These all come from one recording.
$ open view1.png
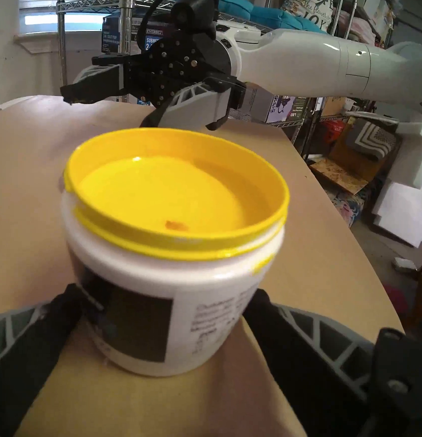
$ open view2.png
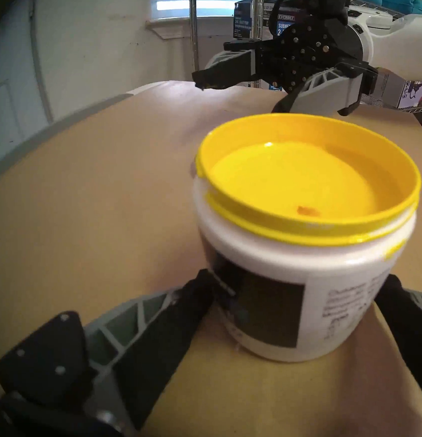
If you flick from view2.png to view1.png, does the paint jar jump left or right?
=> left
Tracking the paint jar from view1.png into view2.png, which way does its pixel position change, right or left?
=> right
